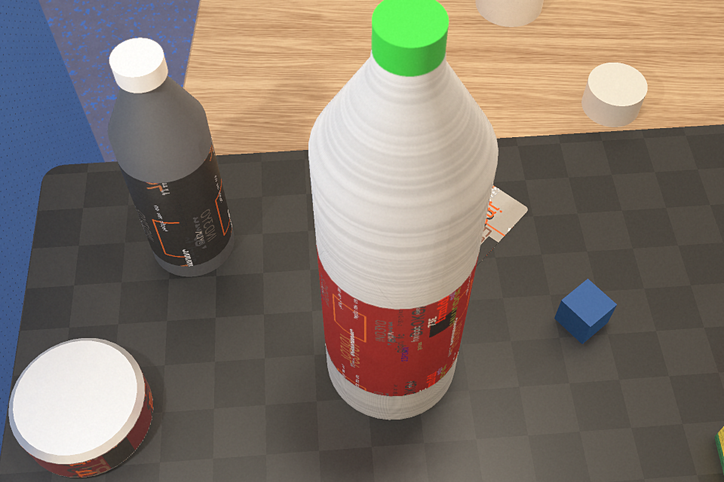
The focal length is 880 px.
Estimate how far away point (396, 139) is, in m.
0.364
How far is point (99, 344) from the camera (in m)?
0.571
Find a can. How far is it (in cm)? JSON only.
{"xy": [81, 407], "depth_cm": 54.8}
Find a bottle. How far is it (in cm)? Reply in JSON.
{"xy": [399, 215], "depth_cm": 38.1}
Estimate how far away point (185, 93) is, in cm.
52.9
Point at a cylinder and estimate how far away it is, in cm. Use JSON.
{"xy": [614, 94], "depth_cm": 69.9}
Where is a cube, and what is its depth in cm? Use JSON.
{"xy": [584, 311], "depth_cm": 59.3}
